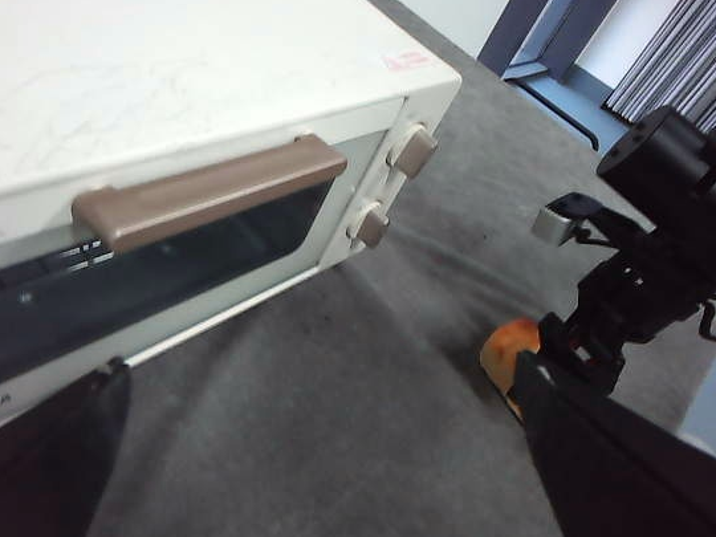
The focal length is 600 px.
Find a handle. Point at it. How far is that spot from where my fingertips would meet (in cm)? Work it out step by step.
Where the fingertips would meet: at (329, 372), depth ≈ 12.3 cm
Handle: at (135, 216), depth ≈ 23.5 cm
Forward = object depth - fingertip depth = 23.5 - 12.3 = 11.2 cm
Right of the fingertips ≈ -7.4 cm
Down from the fingertips ≈ -3.4 cm
Straight-line distance = √(forward² + right² + down²) = √(11.2² + (-7.4)² + (-3.4)²) = 13.8 cm
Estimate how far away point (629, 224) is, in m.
0.410
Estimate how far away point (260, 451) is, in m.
0.394
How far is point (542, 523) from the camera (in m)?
0.431
